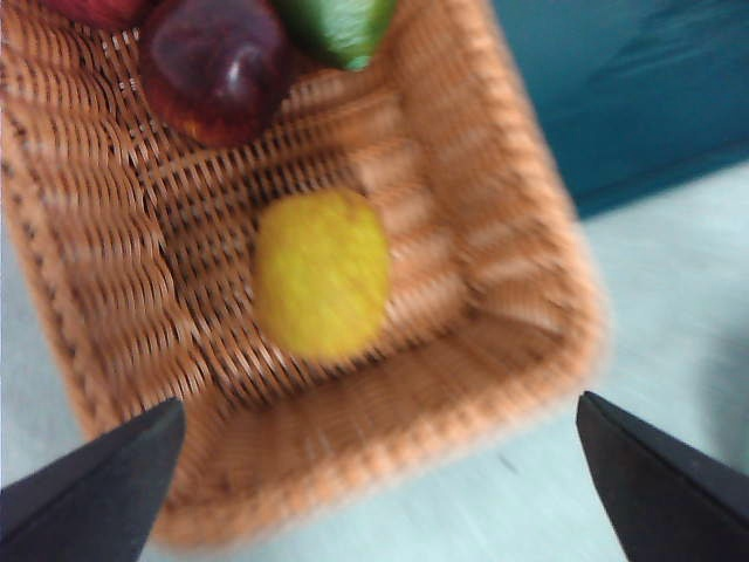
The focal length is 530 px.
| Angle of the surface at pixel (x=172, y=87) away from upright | 43° |
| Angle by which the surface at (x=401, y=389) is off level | 68° |
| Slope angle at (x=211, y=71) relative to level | 26° |
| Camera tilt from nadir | 8° |
